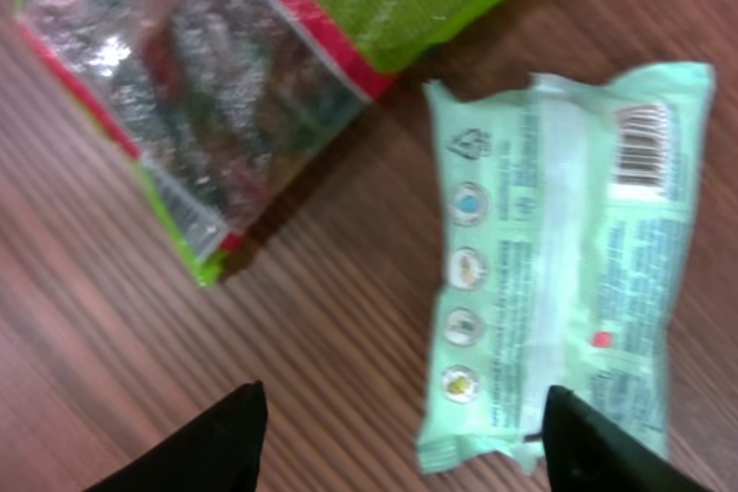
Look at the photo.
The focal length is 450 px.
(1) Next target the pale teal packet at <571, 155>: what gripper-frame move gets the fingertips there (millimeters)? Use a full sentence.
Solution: The displacement from the fingertips to the pale teal packet at <571, 155> in the end-effector frame is 46 mm to the right, 41 mm up and 51 mm forward.
